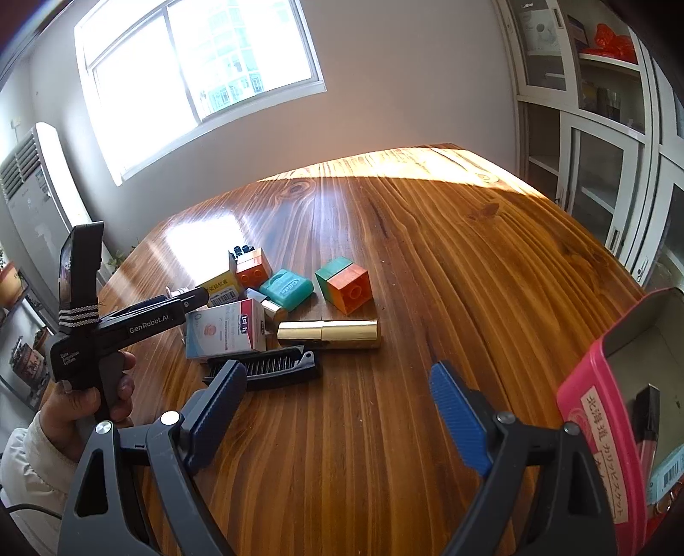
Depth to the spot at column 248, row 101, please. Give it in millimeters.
About 1005 mm

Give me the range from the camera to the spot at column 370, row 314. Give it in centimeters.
About 22.6 cm

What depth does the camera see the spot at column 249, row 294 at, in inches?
About 10.0 in

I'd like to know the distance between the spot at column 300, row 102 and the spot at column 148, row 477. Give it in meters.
About 1.296 m

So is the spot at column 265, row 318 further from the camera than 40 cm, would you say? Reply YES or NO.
NO

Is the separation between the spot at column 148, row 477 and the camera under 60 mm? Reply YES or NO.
NO

